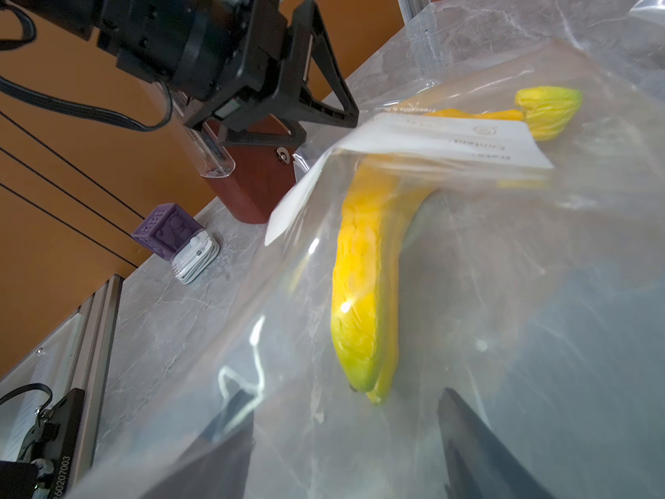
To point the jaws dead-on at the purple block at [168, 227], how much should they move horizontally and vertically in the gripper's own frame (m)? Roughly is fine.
Left 0.24 m, then down 0.06 m
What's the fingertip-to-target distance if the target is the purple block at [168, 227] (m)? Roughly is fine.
About 0.37 m
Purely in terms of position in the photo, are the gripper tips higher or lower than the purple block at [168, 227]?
Lower
